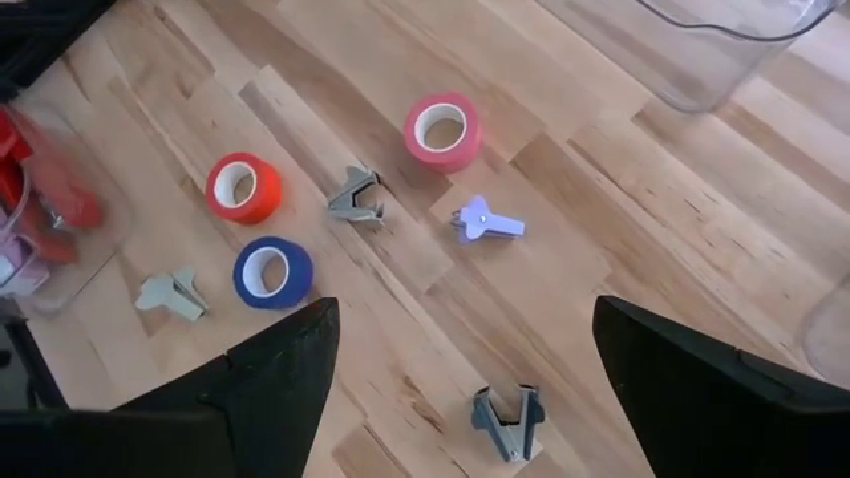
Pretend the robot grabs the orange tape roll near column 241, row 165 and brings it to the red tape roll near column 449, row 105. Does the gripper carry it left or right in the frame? right
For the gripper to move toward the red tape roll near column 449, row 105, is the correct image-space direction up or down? up
